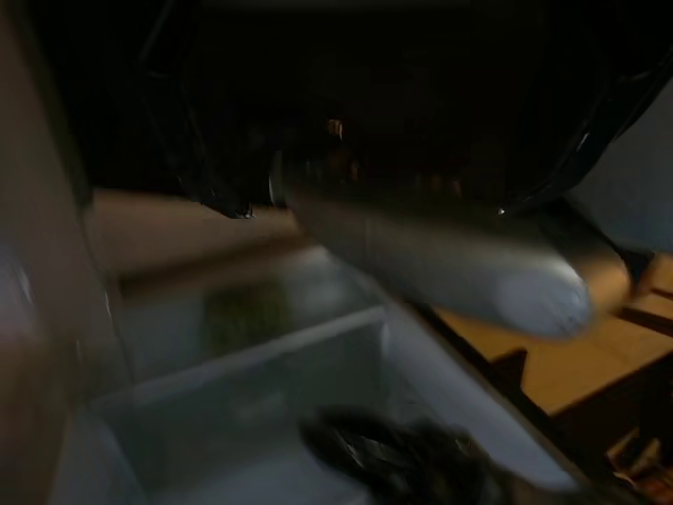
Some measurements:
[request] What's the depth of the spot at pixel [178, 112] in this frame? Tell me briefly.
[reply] Roughly 7.4 centimeters from the viewpoint.
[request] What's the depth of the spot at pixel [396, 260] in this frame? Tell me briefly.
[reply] Roughly 29.3 centimeters from the viewpoint.
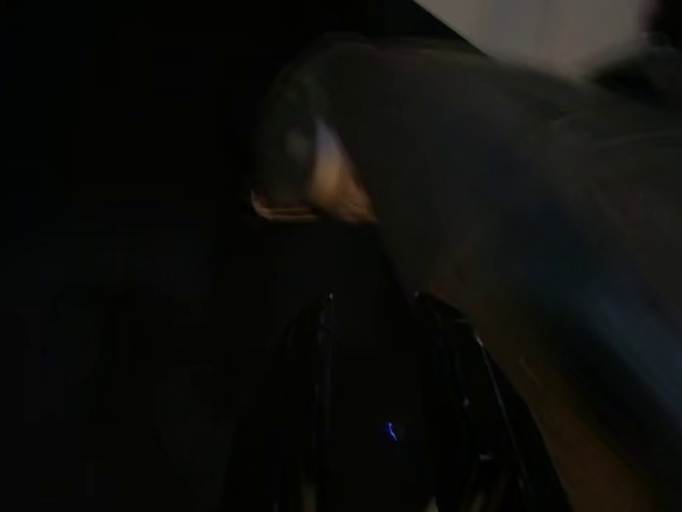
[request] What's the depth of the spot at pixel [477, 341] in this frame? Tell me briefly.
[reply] Roughly 8.9 centimeters from the viewpoint.
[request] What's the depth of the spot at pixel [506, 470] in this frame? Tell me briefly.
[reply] Roughly 6.7 centimeters from the viewpoint.
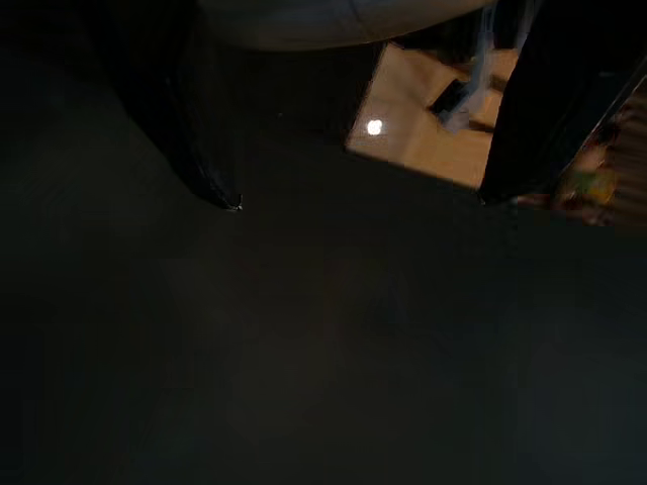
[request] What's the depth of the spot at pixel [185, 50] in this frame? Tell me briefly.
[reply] Roughly 6.9 centimeters from the viewpoint.
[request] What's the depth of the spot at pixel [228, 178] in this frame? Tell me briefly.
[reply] Roughly 9.9 centimeters from the viewpoint.
